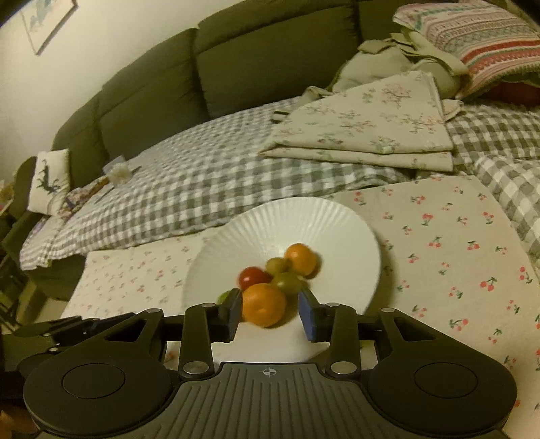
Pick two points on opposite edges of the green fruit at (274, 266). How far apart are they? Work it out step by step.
True span ≈ 2.8 cm
Edges: (265, 270), (289, 261)
Span in pixels = √((289 - 265)² + (270 - 261)²) = 26 px
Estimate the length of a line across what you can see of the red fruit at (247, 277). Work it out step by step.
True span ≈ 3.2 cm
Edges: (237, 281), (266, 272)
Span in pixels = √((266 - 237)² + (281 - 272)²) = 30 px
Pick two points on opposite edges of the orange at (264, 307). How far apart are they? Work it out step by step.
True span ≈ 4.1 cm
Edges: (264, 283), (264, 327)
Span in pixels = 327 - 283 = 44 px
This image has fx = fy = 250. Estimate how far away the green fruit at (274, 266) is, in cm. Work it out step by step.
Depth = focal length · true span / span in pixels = 250 · 2.8 / 26 = 26.9 cm
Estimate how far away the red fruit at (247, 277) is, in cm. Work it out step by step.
Depth = focal length · true span / span in pixels = 250 · 3.2 / 30 = 26.7 cm
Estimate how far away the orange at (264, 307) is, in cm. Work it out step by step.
Depth = focal length · true span / span in pixels = 250 · 4.1 / 44 = 23.3 cm
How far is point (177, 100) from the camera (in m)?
0.800
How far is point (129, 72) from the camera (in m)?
0.821
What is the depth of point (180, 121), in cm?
83.4
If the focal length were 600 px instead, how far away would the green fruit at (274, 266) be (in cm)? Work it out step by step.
Depth = focal length · true span / span in pixels = 600 · 2.8 / 26 = 64.6 cm
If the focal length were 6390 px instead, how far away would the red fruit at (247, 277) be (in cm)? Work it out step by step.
Depth = focal length · true span / span in pixels = 6390 · 3.2 / 30 = 681.6 cm
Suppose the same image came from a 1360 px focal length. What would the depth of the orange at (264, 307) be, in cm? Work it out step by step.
Depth = focal length · true span / span in pixels = 1360 · 4.1 / 44 = 126.7 cm
